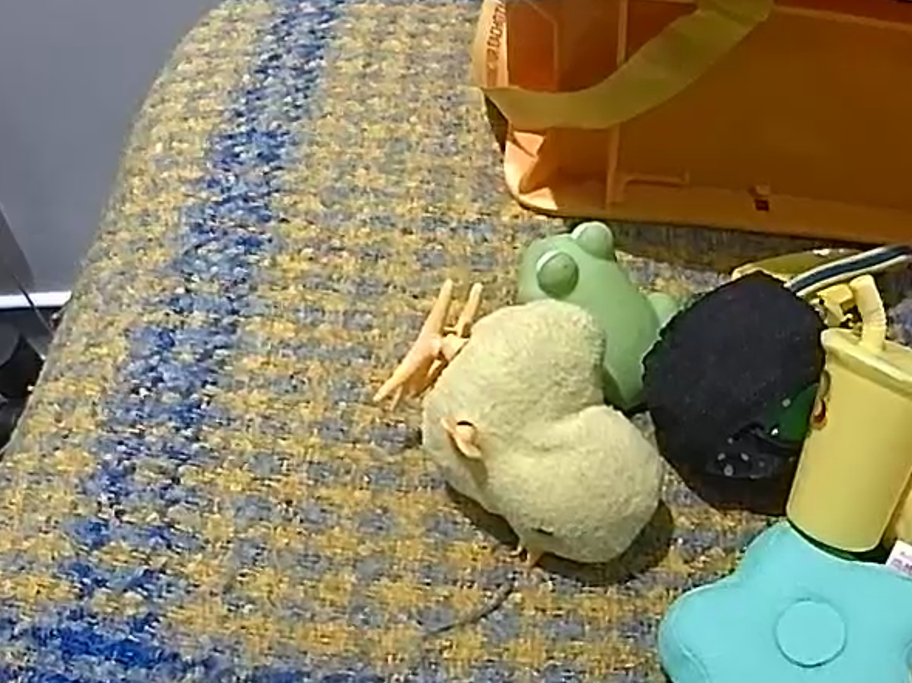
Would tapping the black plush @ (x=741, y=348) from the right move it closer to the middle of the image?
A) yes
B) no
A
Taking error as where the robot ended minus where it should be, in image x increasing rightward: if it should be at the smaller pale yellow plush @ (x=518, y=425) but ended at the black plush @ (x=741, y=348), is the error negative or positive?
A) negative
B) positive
B
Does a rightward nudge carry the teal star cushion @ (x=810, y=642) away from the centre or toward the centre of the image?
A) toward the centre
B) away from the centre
B
